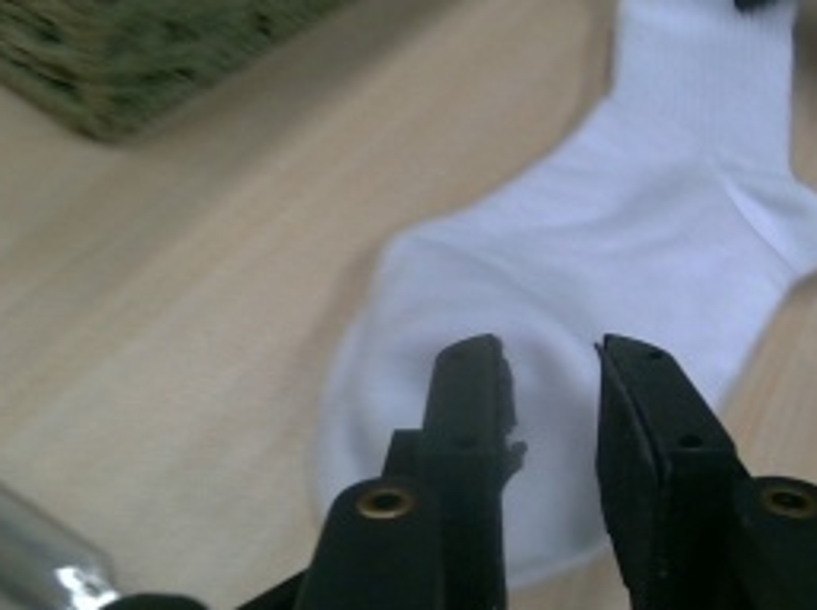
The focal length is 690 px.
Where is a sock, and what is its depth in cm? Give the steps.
Location: (650, 239)
Opposite edges: (490, 194), (730, 387)
Apparent size = sqrt((730 - 490)^2 + (387 - 194)^2) = 308 px
True size ≈ 8.3 cm
Depth = focal length * true size / apparent size = 690 * 8.3 / 308 = 18.6 cm
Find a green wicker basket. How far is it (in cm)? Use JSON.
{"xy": [106, 39], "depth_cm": 14.1}
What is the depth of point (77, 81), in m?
0.147
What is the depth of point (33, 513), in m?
0.114
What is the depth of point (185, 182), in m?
0.162
